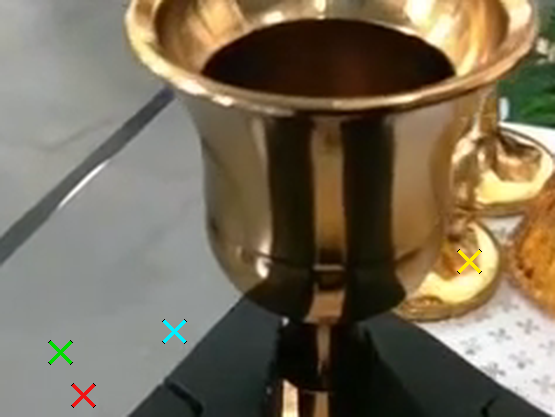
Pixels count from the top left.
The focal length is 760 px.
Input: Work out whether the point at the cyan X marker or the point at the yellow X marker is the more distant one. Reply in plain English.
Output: Given the point at the cyan X marker and the point at the yellow X marker, the farther one from the lens is the point at the cyan X marker.
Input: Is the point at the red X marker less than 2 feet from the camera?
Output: nope
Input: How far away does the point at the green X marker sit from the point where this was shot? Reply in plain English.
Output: The point at the green X marker lies at roughly 5.3 feet from the camera.
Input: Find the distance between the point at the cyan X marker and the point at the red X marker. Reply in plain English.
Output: The straight-line distance between the point at the cyan X marker and the point at the red X marker is 0.8 feet.
